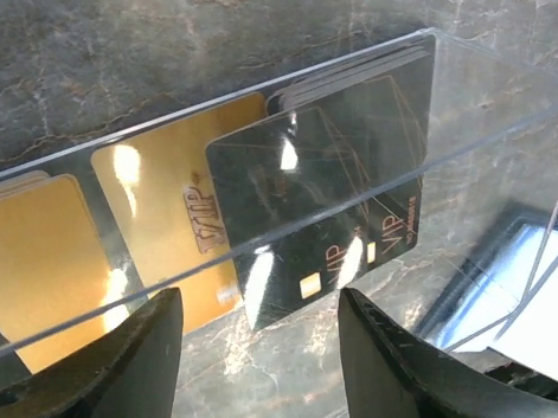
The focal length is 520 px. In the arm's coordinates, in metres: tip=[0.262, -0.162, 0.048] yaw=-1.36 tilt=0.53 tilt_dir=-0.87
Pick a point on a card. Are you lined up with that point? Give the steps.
Card: at (152, 171)
Going straight down, the gripper lands at: (216, 240)
Error right in the picture ≈ -0.016 m
Error up in the picture ≈ 0.028 m
Picture right, in the arm's axes = (cos(yaw), sin(yaw)) = (cos(-1.36), sin(-1.36)) = (0.209, -0.978)
Picture up, in the arm's axes = (-sin(yaw), cos(yaw)) = (0.978, 0.209)
Move = error right · picture right + error up · picture up = -0.016 · (0.209, -0.978) + 0.028 · (0.978, 0.209) = (0.024, 0.021) m
Target = tip + move = (0.262, -0.162) + (0.024, 0.021) = (0.286, -0.141) m
Length of the move = √(0.024² + 0.021²) = 0.032 m
Lined up (within 0.02 m)? 0.032 ≥ 0.02, so no
